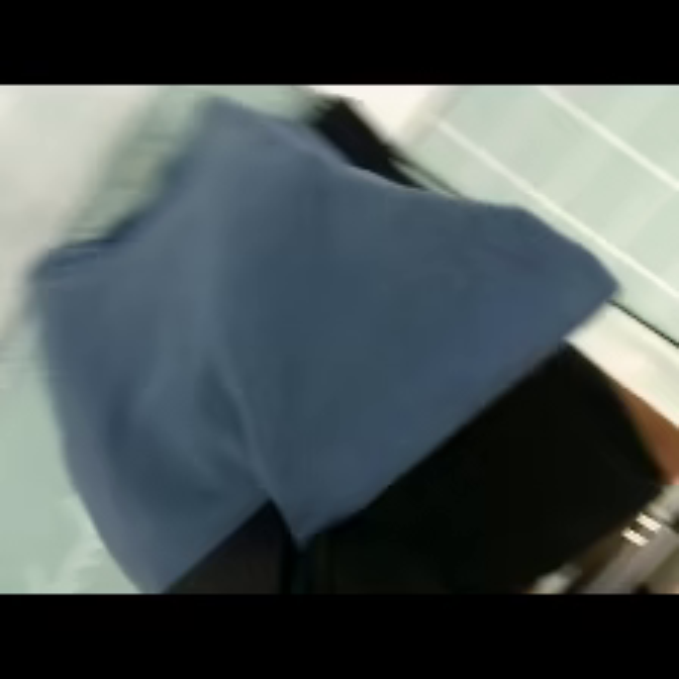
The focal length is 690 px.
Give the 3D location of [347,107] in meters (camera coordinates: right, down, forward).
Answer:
(0.036, -0.186, 0.479)

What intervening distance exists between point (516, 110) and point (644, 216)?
113 mm

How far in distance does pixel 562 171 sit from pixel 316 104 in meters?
0.175

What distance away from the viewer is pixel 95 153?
0.487 meters

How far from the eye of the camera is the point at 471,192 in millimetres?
488

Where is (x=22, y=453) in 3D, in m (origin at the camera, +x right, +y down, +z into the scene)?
(-0.207, 0.058, 0.528)

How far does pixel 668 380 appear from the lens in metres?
0.496

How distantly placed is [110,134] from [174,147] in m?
0.046

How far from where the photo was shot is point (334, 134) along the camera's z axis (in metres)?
0.474

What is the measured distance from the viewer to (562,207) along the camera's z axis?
482 millimetres

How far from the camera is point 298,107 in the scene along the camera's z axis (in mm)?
479

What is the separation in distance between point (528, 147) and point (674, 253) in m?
0.123

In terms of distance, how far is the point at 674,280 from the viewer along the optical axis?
18.96 inches

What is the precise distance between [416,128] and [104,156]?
21.9 centimetres

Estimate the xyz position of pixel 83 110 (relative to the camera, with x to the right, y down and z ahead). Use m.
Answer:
(-0.147, -0.185, 0.483)

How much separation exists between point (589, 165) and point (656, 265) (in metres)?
0.083

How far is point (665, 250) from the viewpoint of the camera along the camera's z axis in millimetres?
478

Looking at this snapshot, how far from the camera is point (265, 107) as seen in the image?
0.481 meters
